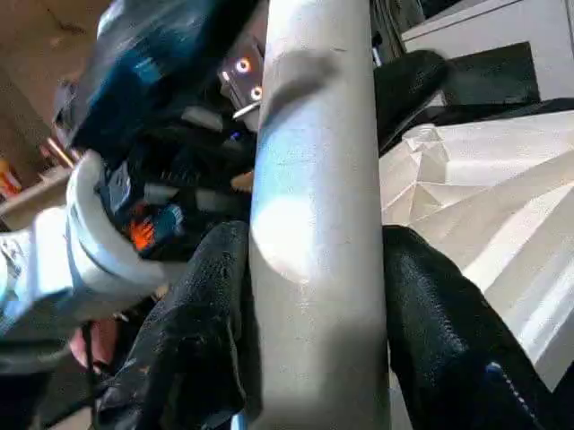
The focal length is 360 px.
The surface at column 322, row 210 — depth? Use a full sentence.
Along the camera's viewing axis, the surface at column 322, row 210 is 91 mm out.
